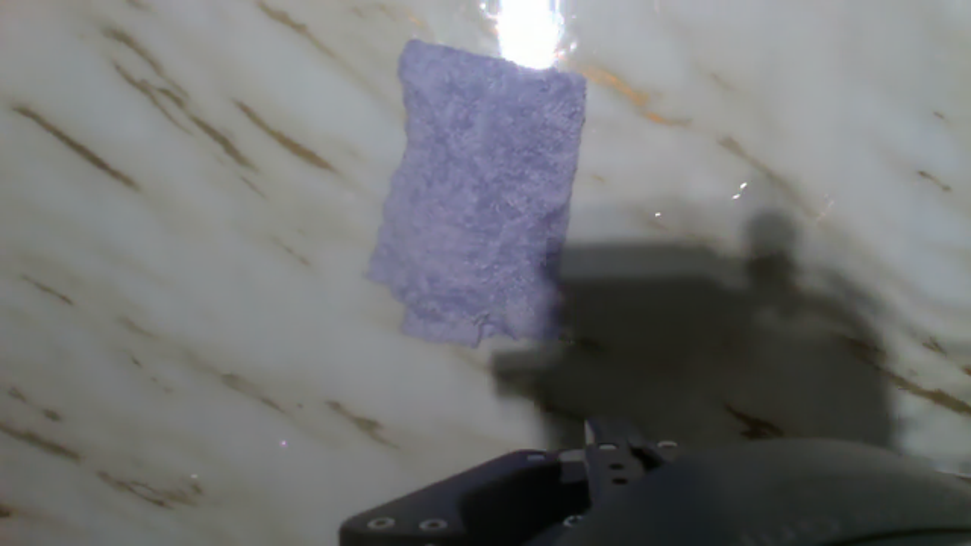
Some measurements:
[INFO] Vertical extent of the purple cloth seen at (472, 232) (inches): 1.6
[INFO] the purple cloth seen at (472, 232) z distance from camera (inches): 15.5
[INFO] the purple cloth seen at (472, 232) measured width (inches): 4.2
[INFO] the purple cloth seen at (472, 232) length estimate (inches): 6.8
